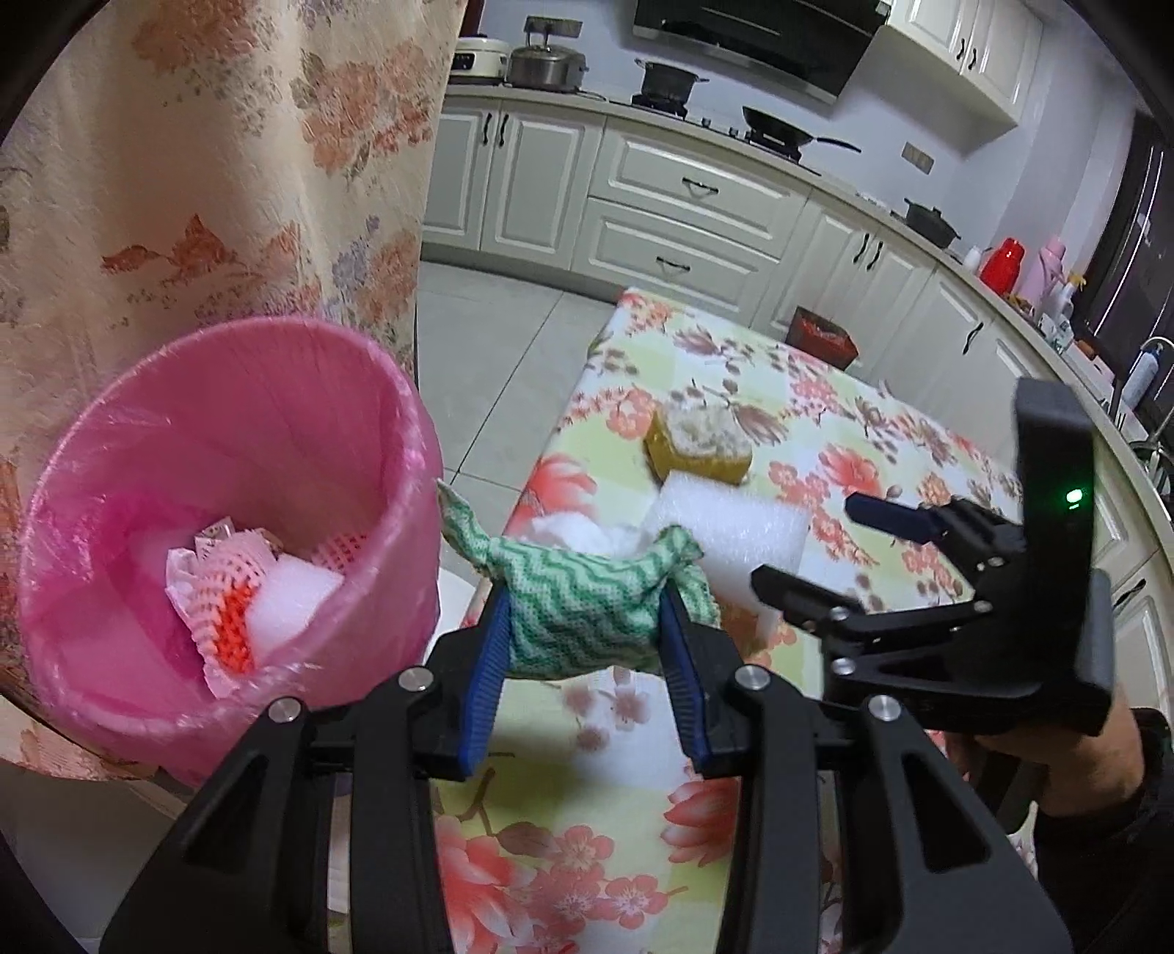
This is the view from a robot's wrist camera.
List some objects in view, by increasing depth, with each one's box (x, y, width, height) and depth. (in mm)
- white foam block: [245, 554, 98, 112]; 185 mm
- crumpled white tissue: [519, 511, 136, 48]; 203 mm
- white foam block: [643, 471, 168, 142]; 217 mm
- yellow sponge: [645, 404, 108, 82]; 285 mm
- black frying pan: [743, 106, 119, 47]; 1199 mm

